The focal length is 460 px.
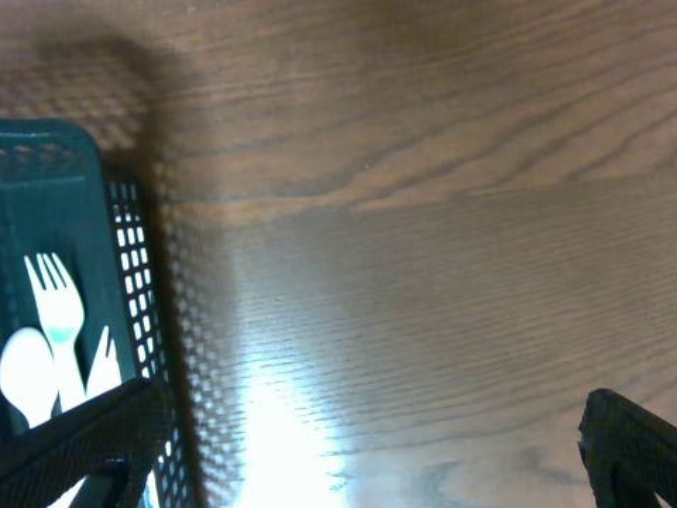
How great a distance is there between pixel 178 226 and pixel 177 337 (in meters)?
0.072

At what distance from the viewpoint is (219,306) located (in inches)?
11.80

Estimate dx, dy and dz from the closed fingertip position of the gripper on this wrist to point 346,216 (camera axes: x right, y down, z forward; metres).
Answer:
(-0.001, -0.058, 0.200)

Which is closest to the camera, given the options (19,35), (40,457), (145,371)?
(40,457)

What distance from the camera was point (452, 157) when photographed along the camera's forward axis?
0.291 metres

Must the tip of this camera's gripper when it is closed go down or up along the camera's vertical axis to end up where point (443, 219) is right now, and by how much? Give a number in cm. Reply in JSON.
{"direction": "up", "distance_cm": 5.7}

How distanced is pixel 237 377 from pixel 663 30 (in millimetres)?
361

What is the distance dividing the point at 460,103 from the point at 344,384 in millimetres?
198

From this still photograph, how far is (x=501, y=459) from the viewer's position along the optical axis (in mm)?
312

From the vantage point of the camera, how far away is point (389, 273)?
0.298 m

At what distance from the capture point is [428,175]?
29.2 centimetres

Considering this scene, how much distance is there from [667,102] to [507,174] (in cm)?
12.0

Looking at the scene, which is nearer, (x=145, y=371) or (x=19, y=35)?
(x=145, y=371)

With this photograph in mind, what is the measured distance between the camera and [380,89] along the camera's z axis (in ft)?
0.940

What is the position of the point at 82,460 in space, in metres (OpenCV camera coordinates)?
(-0.041, 0.033, 0.075)

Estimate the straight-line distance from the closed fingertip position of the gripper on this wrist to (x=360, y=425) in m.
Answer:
0.229

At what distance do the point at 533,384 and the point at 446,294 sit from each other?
0.295 ft

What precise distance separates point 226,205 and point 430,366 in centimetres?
17.0

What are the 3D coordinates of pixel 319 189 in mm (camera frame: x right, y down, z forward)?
(-12, -41, 292)

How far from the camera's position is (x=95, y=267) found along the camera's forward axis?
0.290 m

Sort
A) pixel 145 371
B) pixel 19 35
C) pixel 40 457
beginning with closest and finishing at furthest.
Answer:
pixel 40 457
pixel 145 371
pixel 19 35

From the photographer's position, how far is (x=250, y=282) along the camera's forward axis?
0.298m

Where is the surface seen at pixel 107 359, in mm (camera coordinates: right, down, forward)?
(-142, 65, 292)

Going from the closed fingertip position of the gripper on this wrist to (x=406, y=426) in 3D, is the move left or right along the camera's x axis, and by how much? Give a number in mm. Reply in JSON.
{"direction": "right", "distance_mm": 40}

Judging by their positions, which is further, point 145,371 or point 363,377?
point 363,377

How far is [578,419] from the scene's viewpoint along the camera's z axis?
1.016ft

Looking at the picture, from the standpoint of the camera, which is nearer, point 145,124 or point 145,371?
point 145,371
